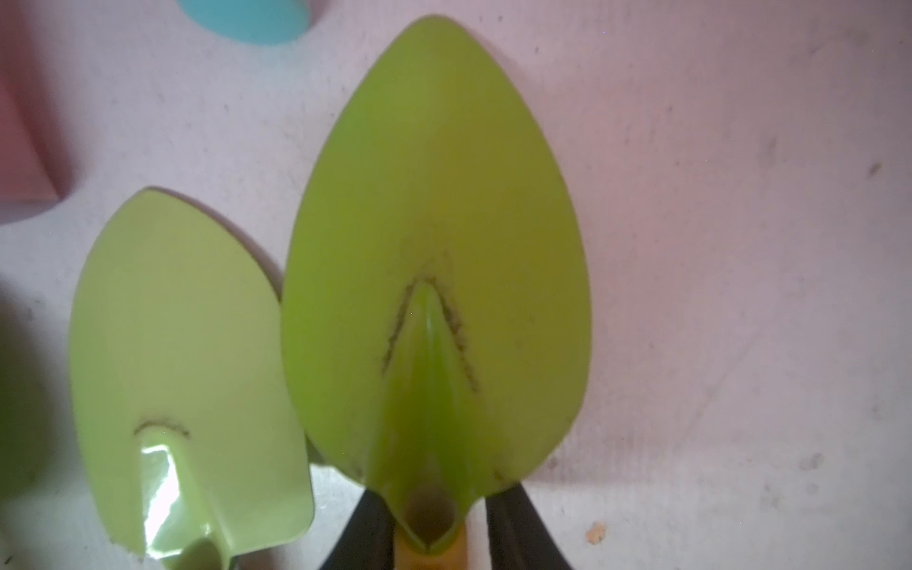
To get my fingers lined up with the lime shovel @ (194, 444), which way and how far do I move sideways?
7.1 cm to the left
